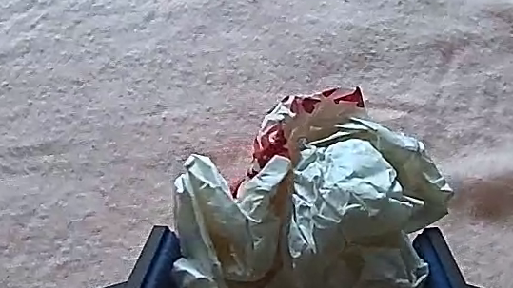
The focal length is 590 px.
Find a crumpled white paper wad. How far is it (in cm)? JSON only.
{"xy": [313, 238], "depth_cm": 10.4}
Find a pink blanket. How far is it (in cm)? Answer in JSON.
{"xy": [104, 38], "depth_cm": 18.1}
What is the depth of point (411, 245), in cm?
10.9
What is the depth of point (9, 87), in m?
0.166
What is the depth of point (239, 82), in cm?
17.6
